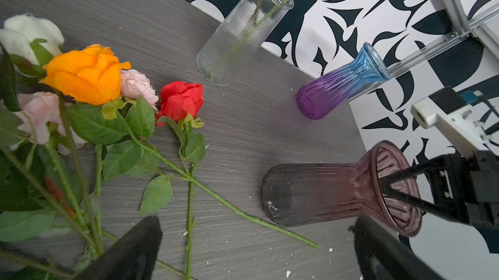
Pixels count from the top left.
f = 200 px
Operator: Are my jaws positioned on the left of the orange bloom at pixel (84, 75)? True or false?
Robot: false
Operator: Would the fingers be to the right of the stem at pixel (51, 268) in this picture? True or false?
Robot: true
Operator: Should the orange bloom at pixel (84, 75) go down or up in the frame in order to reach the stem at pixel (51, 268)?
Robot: down
